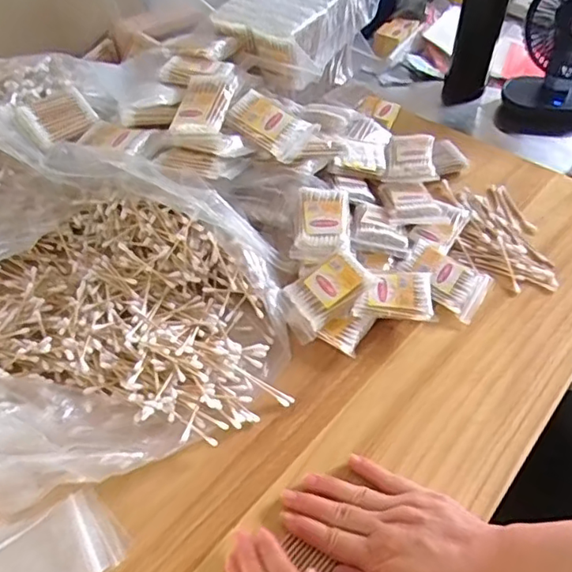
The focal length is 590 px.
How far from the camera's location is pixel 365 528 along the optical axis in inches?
17.15

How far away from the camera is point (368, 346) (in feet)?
1.88

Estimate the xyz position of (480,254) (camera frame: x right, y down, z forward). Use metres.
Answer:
(0.213, -0.034, 0.640)

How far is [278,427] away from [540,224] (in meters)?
0.39

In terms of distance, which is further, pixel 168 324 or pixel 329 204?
pixel 329 204

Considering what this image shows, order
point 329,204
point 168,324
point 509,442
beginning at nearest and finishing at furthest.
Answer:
1. point 509,442
2. point 168,324
3. point 329,204

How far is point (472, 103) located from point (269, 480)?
73.8 centimetres

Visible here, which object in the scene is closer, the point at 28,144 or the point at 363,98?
the point at 28,144

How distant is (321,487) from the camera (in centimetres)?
46.9

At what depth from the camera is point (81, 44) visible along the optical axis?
0.84 meters

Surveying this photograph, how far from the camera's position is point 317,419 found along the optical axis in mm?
519

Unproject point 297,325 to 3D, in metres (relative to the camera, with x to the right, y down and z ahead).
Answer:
(0.011, 0.039, 0.570)

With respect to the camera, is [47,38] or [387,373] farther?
[47,38]

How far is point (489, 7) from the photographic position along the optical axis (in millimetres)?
875

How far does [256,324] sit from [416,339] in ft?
0.52

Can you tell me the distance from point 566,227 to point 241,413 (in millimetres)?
430

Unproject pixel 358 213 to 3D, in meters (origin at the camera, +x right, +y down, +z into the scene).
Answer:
(0.083, -0.083, 0.677)

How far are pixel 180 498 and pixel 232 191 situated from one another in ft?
1.02

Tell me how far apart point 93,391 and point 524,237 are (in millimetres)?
484

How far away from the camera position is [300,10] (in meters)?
0.70

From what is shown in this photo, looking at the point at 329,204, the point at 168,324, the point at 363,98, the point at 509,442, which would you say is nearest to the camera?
the point at 509,442

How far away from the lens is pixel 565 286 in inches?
24.09

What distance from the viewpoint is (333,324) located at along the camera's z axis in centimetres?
56.5
